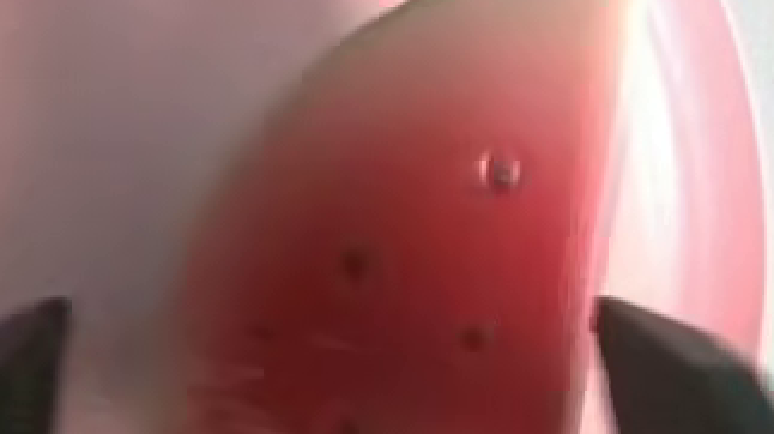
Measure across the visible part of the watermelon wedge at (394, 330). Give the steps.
Actual size ≈ 5.6 cm
Endpoints: (177, 303), (581, 355)
Apparent size = √((581 − 177)² + (355 − 303)²) = 407 px
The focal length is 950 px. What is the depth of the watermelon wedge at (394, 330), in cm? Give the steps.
Distance = focal length × actual size ÷ apparent size = 950 × 5.6 ÷ 407 = 13.1 cm
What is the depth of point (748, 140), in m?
0.207
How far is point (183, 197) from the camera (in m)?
0.145
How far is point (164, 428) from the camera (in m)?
0.137
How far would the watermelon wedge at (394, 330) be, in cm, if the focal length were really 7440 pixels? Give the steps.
Distance = focal length × actual size ÷ apparent size = 7440 × 5.6 ÷ 407 = 102.4 cm
